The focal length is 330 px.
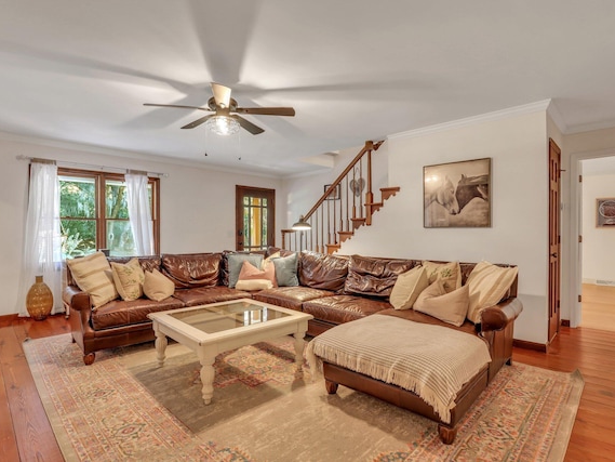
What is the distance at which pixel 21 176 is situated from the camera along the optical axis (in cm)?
458

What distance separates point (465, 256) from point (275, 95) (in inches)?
108

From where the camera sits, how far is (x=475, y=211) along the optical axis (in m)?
3.76

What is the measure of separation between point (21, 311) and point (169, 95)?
3.82 meters

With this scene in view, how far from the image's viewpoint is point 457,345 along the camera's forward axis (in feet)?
6.81

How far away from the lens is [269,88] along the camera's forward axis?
297cm

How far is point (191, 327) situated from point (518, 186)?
3473 millimetres

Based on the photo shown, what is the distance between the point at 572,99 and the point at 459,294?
2.31 meters

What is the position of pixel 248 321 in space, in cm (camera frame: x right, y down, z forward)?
(-49, 75, 274)

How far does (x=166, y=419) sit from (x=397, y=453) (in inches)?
56.0

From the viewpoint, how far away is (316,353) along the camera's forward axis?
93.3 inches

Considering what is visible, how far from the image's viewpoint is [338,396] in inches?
94.1

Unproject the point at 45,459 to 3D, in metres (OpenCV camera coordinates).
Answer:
(-1.39, 1.22, 1.78)

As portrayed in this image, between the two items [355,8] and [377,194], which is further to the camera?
[377,194]

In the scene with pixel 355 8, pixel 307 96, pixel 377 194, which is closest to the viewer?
pixel 355 8

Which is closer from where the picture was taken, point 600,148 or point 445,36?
point 445,36

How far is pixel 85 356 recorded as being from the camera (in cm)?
300

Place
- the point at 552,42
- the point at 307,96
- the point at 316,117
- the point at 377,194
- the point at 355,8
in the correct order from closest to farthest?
1. the point at 355,8
2. the point at 552,42
3. the point at 307,96
4. the point at 316,117
5. the point at 377,194

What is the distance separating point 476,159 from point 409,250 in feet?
4.44

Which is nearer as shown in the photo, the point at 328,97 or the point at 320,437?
the point at 320,437

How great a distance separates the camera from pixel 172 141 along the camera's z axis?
477 centimetres

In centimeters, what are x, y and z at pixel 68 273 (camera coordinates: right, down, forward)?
(-259, 46, 362)

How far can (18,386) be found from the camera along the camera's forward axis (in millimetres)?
2593
